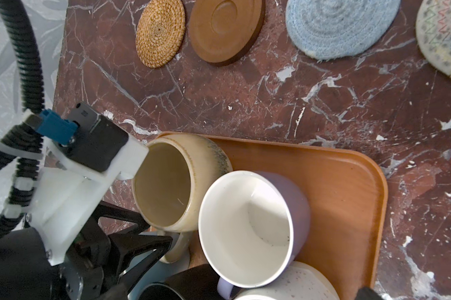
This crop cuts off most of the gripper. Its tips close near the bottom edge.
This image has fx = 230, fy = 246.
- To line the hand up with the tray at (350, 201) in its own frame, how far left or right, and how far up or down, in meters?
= right by 0.112, then down by 0.041
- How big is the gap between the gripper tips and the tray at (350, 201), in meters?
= 0.171
